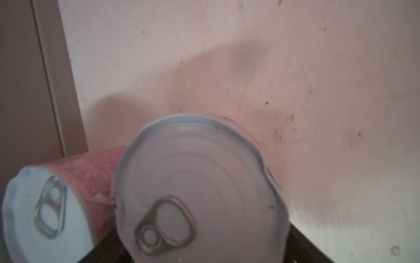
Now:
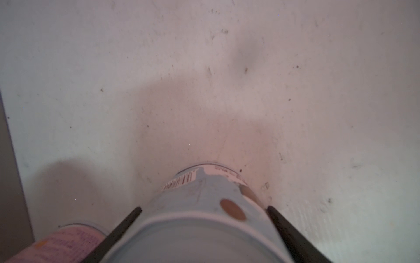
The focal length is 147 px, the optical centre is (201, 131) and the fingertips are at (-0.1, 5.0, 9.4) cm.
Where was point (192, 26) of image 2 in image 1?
out of view
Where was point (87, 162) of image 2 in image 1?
[130, 96]
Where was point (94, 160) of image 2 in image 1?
[136, 95]
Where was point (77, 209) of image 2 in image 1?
[122, 135]
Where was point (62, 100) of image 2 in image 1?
[111, 43]
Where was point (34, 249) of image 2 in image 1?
[86, 155]
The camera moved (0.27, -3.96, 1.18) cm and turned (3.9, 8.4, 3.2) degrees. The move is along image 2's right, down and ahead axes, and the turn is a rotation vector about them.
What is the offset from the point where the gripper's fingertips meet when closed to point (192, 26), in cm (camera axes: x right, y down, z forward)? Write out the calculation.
Match in image 1: out of view, so can't triangulate
Estimated depth: about 10.5 cm
Right of the camera: about -0.6 cm
Down from the camera: about -7.0 cm
From the fingertips = (right, down, depth) - fingertips = (-0.6, -7.0, 10.5) - (-0.1, 5.0, 9.4) = (-0.5, -12.0, 1.1) cm
Between the fingers? no
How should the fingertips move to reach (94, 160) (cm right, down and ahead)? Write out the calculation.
Match in image 1: (136, 95)
Lens distortion: small
With the camera's turn undone = (136, 95) rotated by (-3.9, -8.4, -3.2) degrees = (108, 108)
Disparity in y = 108 - 160 = -52 px
Pixels from centre = 108 - 131 = -23 px
Depth = (focal length * move down - pixels from centre * move ahead) / disparity = (147 * (-3.96) - (-23) * 1.18) / (-52) = (-582.12 - (-27.14)) / (-52) = -554.98 / (-52) = 10.7 cm
Right of the camera = (x - centre x) * depth / focal length = (94 - 201) * 10.7 / 147 = -7.8 cm
Down from the camera = (y - centre y) * depth / focal length = (160 - 131) * 10.7 / 147 = 2.1 cm
From the fingertips = (right, down, depth) - fingertips = (-7.8, 2.1, 10.7) - (-0.1, 5.0, 9.4) = (-7.7, -2.9, 1.3) cm
Between the fingers? no
